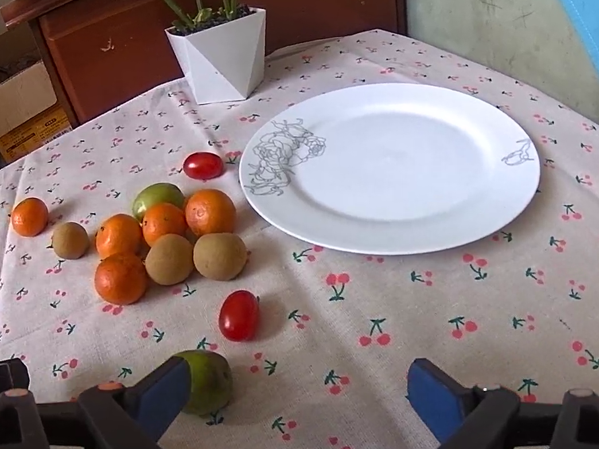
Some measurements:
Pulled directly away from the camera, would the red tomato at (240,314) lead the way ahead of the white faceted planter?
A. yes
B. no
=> B. no
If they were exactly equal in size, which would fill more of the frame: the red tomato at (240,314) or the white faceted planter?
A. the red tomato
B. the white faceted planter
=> A. the red tomato
